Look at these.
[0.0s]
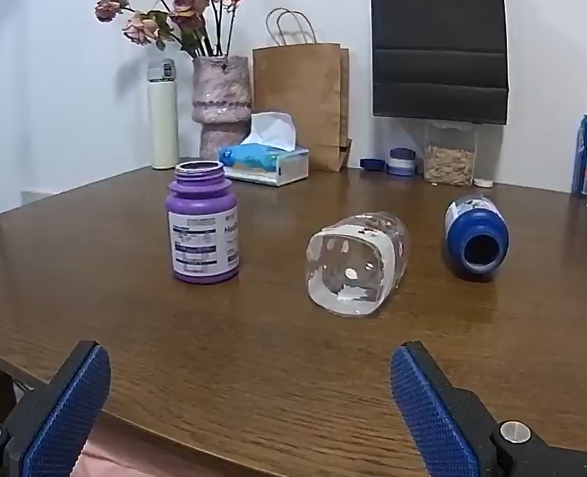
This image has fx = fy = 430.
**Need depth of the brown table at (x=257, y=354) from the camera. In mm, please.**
276

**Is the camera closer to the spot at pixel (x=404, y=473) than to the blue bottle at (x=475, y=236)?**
Yes.

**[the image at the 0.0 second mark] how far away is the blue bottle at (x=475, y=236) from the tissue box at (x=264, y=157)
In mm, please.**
429

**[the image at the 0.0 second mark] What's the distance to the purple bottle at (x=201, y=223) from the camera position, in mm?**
348

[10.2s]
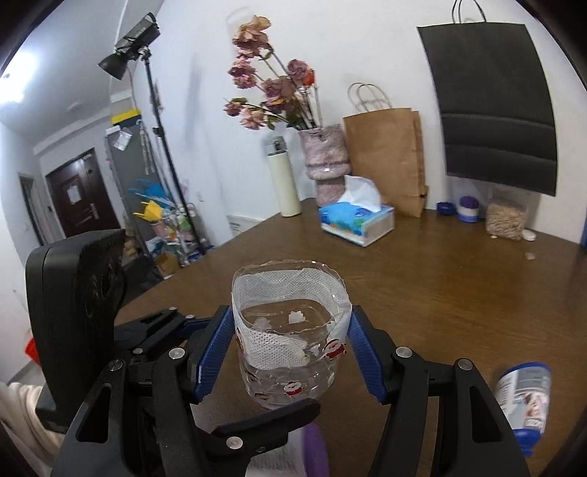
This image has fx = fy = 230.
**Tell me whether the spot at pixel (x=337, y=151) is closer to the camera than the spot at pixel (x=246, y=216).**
Yes.

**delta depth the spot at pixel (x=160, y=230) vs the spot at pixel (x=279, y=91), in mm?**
1717

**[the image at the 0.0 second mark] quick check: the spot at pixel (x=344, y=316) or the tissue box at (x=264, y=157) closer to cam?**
spot at pixel (x=344, y=316)

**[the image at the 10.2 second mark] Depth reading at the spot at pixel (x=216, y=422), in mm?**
181

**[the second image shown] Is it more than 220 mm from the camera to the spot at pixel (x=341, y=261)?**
Yes.

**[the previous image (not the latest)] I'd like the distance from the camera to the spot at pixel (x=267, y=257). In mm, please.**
432

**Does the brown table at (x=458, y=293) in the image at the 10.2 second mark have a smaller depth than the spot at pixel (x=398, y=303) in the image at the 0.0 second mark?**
Yes.

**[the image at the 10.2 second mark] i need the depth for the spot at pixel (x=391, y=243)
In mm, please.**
415

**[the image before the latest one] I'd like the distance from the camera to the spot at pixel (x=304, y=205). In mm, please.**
617

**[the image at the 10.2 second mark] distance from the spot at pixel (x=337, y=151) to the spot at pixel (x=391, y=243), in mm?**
295

